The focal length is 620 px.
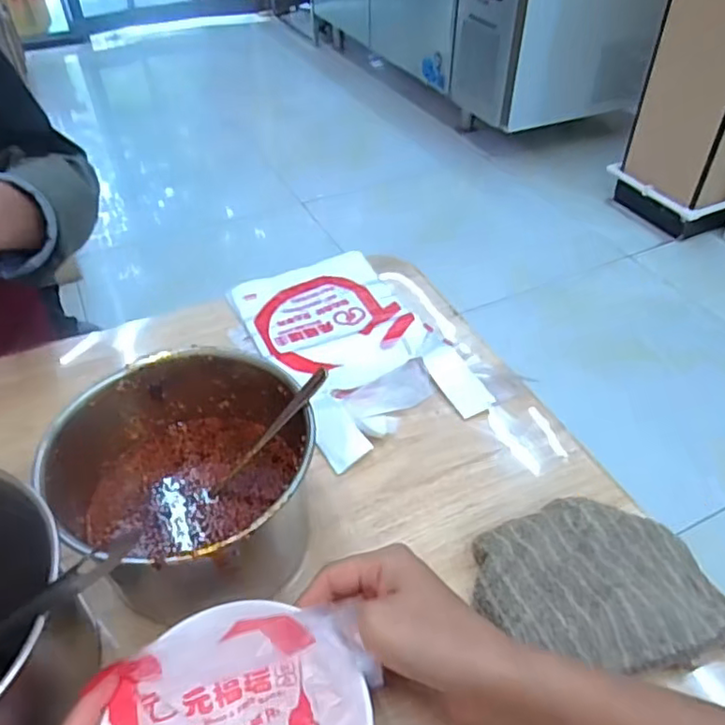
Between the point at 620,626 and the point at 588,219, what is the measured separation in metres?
1.969

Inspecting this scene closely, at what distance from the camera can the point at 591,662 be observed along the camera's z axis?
0.349m

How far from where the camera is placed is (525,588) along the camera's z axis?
375 mm

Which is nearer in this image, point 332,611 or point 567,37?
point 332,611

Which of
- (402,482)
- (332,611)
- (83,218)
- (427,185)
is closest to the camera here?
(332,611)

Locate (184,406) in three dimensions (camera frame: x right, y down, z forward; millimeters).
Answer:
(-130, 32, 453)

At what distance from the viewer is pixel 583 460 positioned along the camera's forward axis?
1.572ft

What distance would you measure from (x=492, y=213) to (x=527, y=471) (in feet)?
6.269

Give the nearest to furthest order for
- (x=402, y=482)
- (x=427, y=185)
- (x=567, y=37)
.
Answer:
(x=402, y=482), (x=567, y=37), (x=427, y=185)

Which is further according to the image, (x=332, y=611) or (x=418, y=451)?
(x=418, y=451)

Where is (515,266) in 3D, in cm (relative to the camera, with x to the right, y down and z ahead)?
(50.0, -31.3, 202.6)

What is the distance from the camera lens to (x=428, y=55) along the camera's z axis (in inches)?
96.16

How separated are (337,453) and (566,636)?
0.204 meters

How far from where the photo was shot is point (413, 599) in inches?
12.62

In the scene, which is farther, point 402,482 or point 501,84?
point 501,84

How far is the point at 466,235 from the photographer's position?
216.5 centimetres

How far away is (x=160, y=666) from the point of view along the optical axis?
1.019 feet

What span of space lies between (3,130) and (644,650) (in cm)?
78.9

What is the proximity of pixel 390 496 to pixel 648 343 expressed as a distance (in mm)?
1460

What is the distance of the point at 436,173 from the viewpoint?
2.452 metres

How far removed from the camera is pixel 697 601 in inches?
15.03

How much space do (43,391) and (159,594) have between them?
261 millimetres

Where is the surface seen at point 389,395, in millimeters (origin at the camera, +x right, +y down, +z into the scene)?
(22, 28, 519)
